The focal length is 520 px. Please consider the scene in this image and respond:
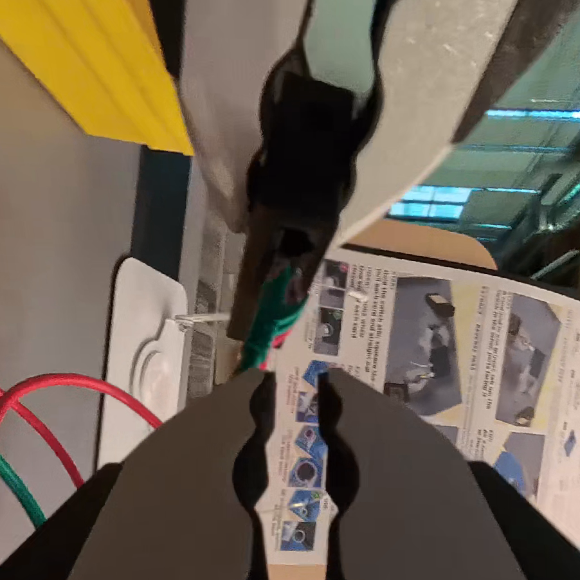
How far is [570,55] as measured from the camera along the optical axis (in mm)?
4676

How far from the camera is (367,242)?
479mm

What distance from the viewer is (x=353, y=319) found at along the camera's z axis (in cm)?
46.3

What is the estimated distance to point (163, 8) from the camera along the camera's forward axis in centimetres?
13.4

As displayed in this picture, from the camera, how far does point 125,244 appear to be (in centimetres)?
49.5

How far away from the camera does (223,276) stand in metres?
0.679

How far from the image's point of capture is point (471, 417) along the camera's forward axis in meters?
0.471

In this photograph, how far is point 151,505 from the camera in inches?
3.18

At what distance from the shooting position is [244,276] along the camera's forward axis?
0.571ft
